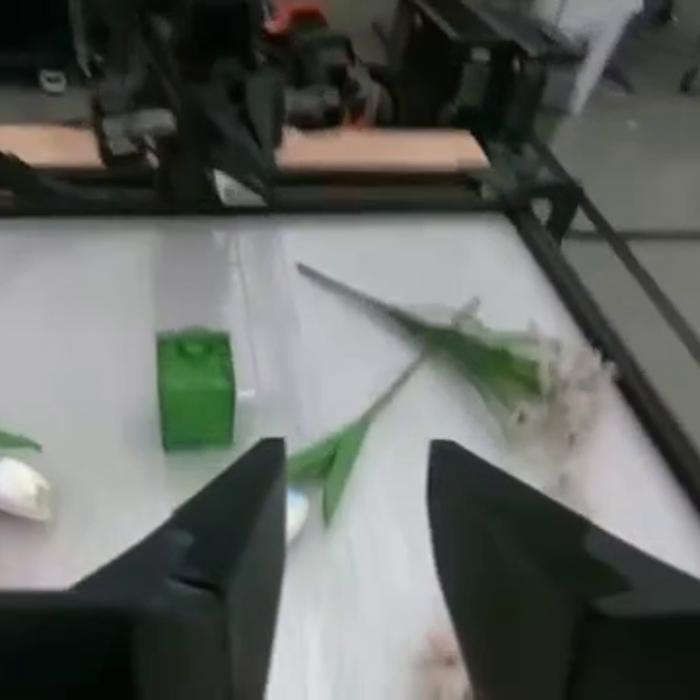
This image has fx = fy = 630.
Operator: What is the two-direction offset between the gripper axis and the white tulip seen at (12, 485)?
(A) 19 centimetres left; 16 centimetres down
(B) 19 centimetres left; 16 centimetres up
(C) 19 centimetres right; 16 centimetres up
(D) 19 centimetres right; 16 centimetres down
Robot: A
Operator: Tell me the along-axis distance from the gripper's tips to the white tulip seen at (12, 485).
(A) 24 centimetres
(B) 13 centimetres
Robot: A
